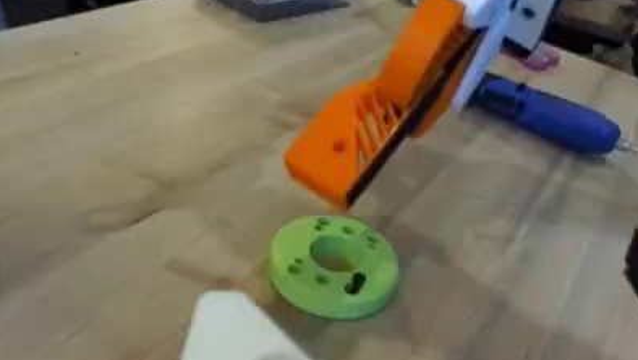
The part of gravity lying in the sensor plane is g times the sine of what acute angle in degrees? 57
